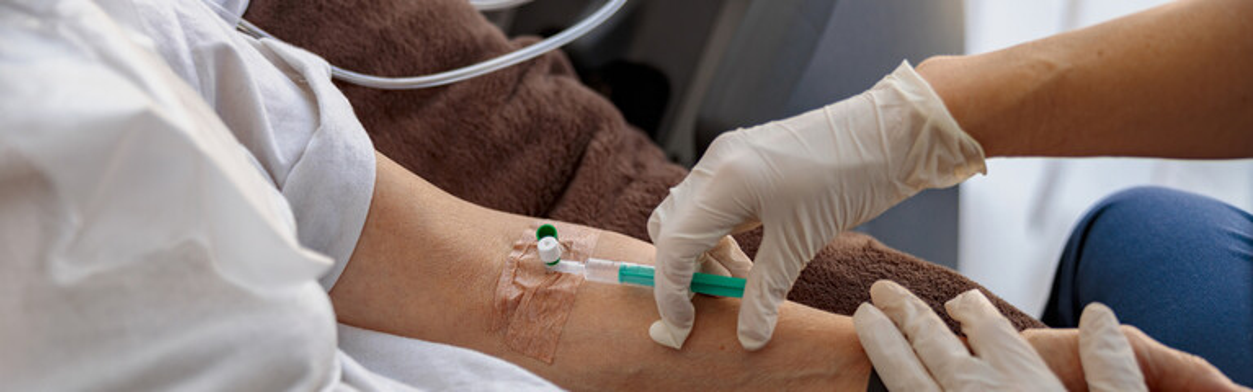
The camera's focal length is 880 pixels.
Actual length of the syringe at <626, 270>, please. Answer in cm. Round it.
10 centimeters
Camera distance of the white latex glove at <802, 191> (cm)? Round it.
40 centimeters
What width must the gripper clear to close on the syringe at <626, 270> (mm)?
11 millimeters
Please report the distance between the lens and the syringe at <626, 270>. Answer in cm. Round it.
43 centimeters
